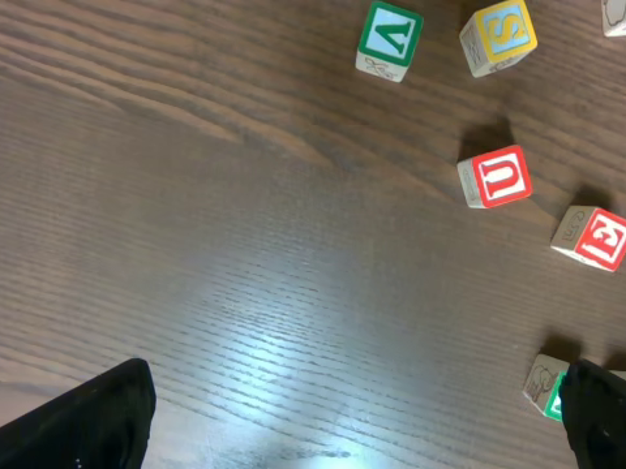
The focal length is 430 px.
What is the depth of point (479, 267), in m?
0.28
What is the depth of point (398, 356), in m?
0.28
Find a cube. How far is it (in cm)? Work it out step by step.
Pixel: (393, 24)
Endpoints: (363, 34), (414, 49)
Apparent size = √((414 − 363)² + (49 − 34)²) = 53 px
True size ≈ 2.9 cm
Distance from the camera = focal length × true size ÷ apparent size = 430 × 2.9 ÷ 53 = 23.5 cm
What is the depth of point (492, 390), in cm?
28.3
